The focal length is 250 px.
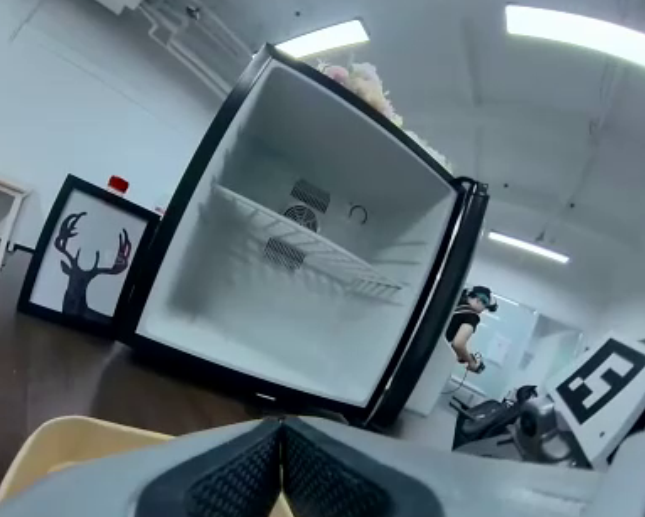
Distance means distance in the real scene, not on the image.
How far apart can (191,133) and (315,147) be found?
3.26 metres

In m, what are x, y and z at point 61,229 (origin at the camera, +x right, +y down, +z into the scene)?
(-0.352, -0.053, 0.244)

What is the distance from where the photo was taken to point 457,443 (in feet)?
5.46

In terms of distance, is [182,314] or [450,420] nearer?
[182,314]

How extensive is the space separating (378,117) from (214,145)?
254mm

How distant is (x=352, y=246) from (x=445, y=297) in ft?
0.86

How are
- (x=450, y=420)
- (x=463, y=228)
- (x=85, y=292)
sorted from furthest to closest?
(x=450, y=420)
(x=463, y=228)
(x=85, y=292)

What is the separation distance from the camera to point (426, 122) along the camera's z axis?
134.88 inches

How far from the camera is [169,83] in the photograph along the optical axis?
2511mm

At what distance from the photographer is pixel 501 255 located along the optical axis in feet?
14.55

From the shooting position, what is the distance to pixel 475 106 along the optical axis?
2831 millimetres

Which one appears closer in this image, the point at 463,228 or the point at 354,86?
the point at 354,86

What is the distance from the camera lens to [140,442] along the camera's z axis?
0.403 ft

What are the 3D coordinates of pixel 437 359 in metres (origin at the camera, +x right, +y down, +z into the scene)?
(0.203, 0.169, 0.408)

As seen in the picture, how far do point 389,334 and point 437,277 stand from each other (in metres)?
0.13

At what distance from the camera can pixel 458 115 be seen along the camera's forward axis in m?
3.08

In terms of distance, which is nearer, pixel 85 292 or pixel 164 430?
pixel 164 430

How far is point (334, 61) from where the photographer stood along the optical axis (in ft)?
9.72

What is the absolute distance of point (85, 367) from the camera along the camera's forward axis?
196 mm

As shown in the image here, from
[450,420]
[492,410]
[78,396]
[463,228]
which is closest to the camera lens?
[78,396]

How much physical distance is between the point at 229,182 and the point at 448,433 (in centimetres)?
83.6

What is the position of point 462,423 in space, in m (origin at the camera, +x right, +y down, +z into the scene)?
(1.173, 1.278, 1.704)

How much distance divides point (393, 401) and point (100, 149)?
3379mm
